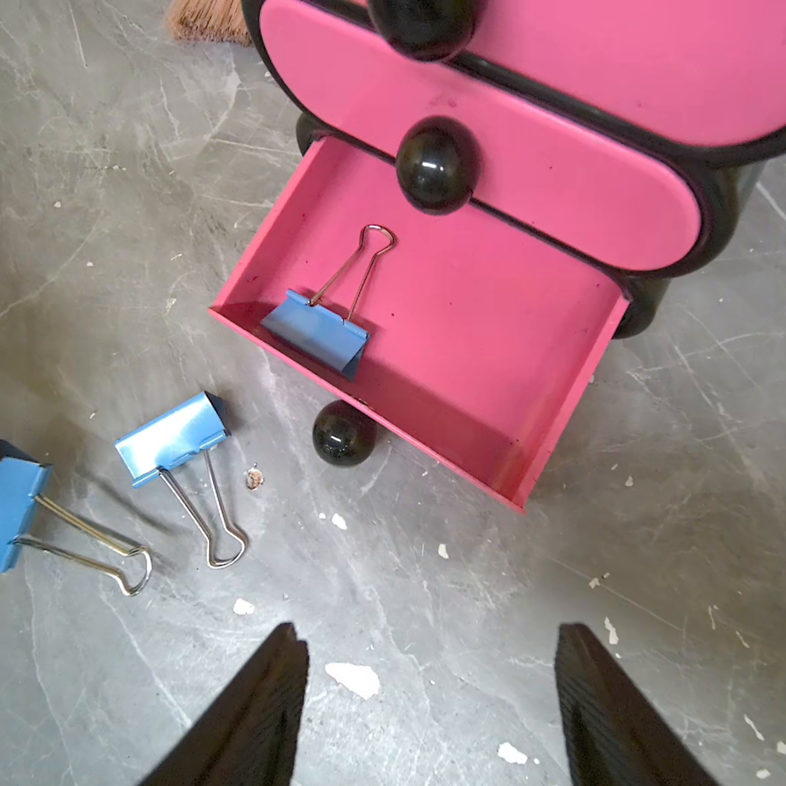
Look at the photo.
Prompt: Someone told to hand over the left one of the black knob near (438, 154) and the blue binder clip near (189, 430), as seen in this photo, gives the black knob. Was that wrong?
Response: yes

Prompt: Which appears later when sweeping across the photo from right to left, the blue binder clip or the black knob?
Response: the blue binder clip

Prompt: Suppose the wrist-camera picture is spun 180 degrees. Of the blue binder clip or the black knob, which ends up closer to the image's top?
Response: the blue binder clip

